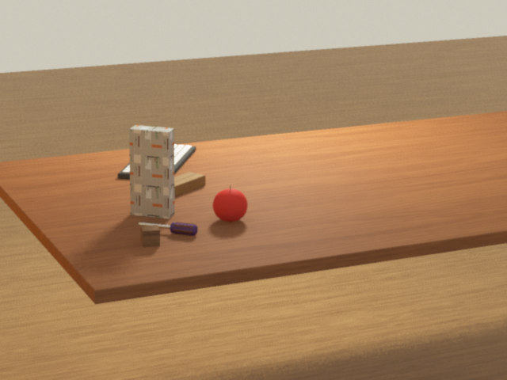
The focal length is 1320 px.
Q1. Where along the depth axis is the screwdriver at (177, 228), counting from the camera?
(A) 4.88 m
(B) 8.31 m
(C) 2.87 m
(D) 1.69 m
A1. C

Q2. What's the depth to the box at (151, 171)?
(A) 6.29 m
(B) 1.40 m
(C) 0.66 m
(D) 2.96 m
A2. D

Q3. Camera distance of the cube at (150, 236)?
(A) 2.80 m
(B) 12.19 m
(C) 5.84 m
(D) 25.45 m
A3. A

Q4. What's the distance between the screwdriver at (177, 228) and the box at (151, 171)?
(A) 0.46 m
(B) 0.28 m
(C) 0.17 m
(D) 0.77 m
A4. C

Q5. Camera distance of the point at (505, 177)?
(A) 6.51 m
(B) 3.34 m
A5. B

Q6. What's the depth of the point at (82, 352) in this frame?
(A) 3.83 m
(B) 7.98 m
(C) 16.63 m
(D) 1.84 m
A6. A

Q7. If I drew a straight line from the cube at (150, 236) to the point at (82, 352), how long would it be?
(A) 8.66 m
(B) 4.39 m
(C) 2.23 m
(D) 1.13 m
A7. D

